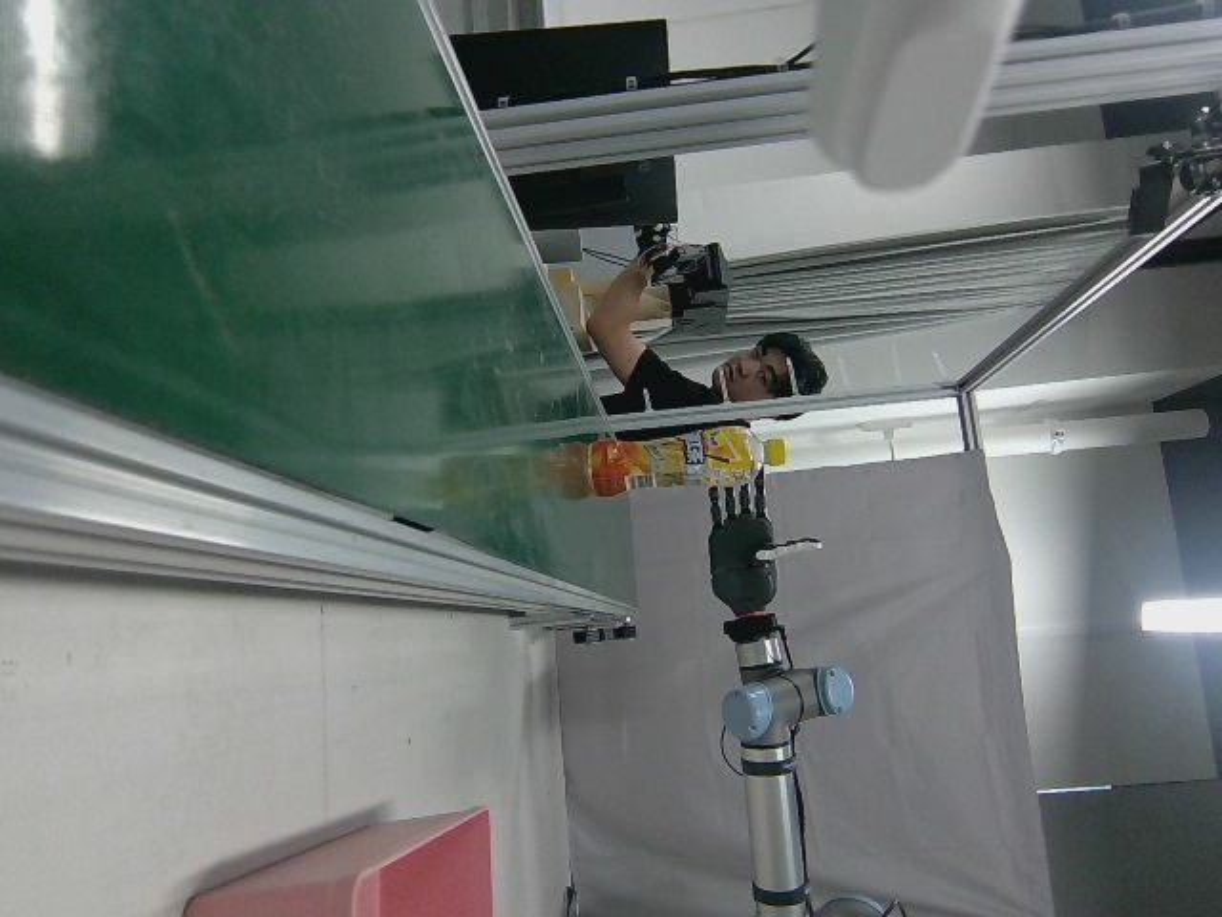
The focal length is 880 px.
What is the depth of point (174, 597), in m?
0.519
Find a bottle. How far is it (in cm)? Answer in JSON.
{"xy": [669, 463], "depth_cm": 107.4}
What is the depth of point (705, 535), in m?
1.842
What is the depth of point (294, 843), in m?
0.636
